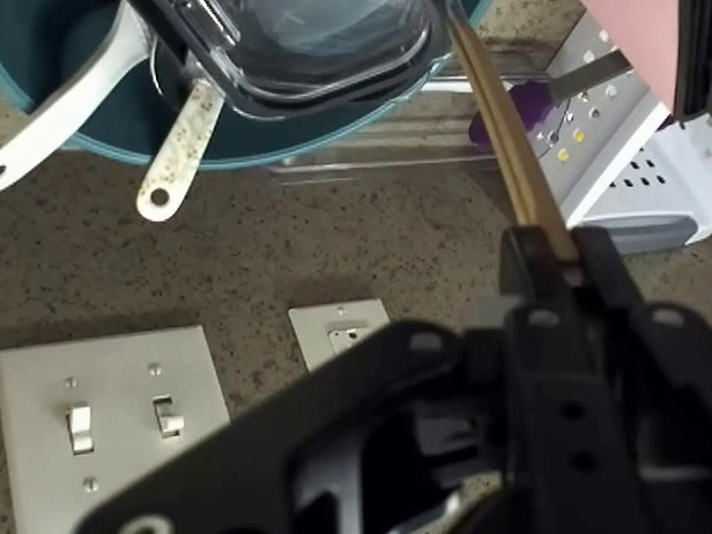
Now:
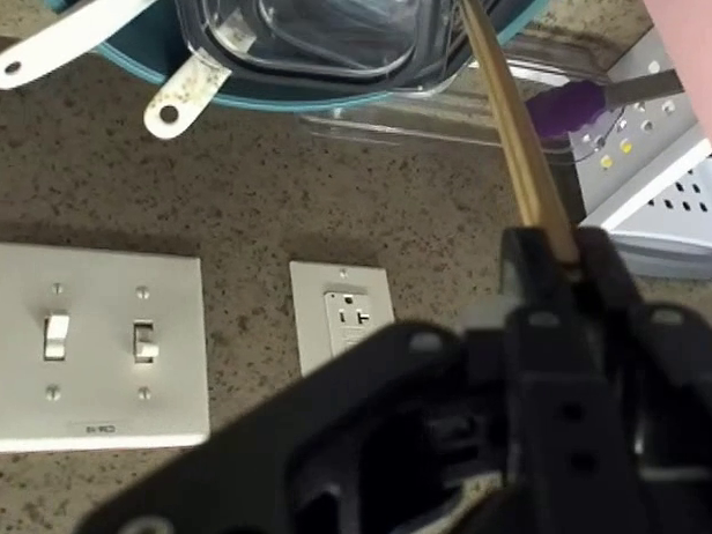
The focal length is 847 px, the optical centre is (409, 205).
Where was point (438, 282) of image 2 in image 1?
[433, 301]
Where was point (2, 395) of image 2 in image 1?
[41, 497]
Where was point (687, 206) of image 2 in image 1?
[645, 181]
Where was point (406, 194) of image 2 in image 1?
[382, 224]
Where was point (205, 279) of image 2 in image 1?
[211, 344]
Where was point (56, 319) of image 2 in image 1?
[77, 412]
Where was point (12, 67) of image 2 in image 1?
out of view
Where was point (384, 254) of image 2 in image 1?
[375, 285]
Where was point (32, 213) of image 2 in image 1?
[29, 315]
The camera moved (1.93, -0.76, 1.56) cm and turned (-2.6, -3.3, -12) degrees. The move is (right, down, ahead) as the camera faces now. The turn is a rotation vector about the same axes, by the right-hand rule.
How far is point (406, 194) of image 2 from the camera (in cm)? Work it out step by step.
Match in image 1: (382, 224)
Lens distortion: small
With the camera's turn undone = (382, 224) rotated by (2.6, 3.3, 12) degrees = (431, 185)
Parallax in x = 431 - 406 = 25 px
Pixels from centre = 431 - 409 = 22 px
Depth = (focal length * move right - pixels from centre * move ahead) / parallax = (847 * 1.93 - 22 * 1.56) / 25 = (1634.71 - 34.32) / 25 = 1600.39 / 25 = 64.0 cm
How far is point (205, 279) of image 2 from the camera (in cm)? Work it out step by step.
Match in image 1: (211, 344)
Lens distortion: small
With the camera's turn undone = (211, 344) rotated by (2.6, 3.3, 12) degrees = (242, 265)
Parallax in x = 242 - 205 = 37 px
Pixels from centre = 242 - 409 = -167 px
Depth = (focal length * move right - pixels from centre * move ahead) / parallax = (847 * 1.93 - (-167) * 1.56) / 37 = (1634.71 - (-260.52)) / 37 = 1895.23 / 37 = 51.2 cm
